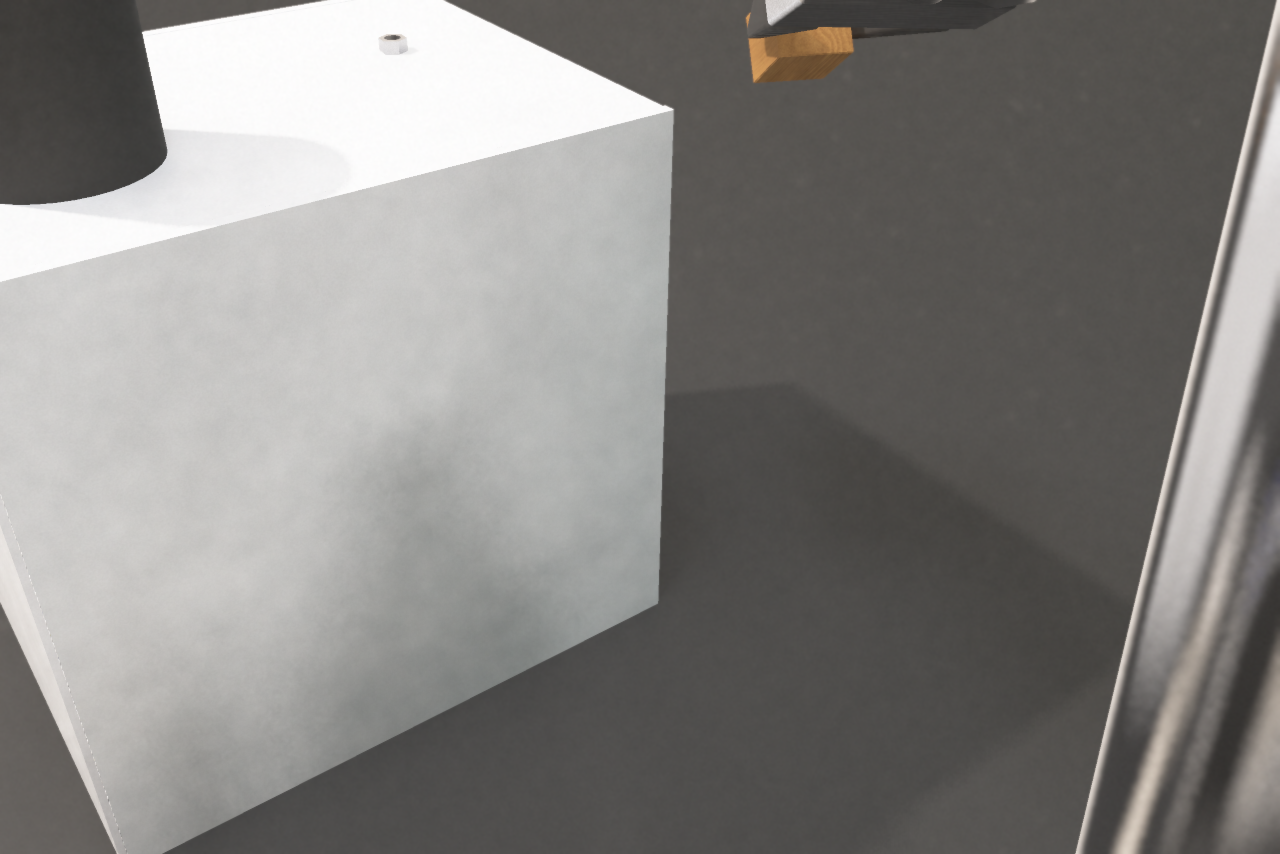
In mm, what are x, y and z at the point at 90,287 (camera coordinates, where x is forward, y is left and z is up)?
(445, 198, 50)

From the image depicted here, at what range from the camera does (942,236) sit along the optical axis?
117.2 centimetres

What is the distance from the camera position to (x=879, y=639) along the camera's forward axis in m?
0.725

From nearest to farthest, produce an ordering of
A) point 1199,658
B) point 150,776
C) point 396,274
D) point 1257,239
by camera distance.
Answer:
point 1257,239 → point 1199,658 → point 396,274 → point 150,776

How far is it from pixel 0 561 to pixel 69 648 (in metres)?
0.085

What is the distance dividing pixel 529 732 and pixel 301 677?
130 millimetres

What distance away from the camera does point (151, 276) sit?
1.500 feet

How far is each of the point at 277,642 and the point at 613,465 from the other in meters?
0.195

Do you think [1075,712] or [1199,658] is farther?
[1075,712]

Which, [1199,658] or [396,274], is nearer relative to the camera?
[1199,658]

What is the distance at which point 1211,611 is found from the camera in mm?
260

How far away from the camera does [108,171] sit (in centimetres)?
48.5

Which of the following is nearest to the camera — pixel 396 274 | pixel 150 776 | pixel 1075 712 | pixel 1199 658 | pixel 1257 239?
pixel 1257 239

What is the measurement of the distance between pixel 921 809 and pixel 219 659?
0.351 m

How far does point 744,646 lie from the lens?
718 mm

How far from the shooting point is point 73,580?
497 mm

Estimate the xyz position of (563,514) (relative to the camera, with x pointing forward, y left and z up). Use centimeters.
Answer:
(65.8, 4.1, -4.7)

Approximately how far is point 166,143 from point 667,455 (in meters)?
0.433

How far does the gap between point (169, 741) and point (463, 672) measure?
15.8 cm

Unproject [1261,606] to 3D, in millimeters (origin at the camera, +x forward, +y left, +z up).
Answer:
(250, -126, -36)

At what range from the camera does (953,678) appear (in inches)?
27.56

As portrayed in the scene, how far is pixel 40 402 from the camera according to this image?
17.88 inches

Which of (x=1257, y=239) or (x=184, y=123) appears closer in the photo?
(x=1257, y=239)
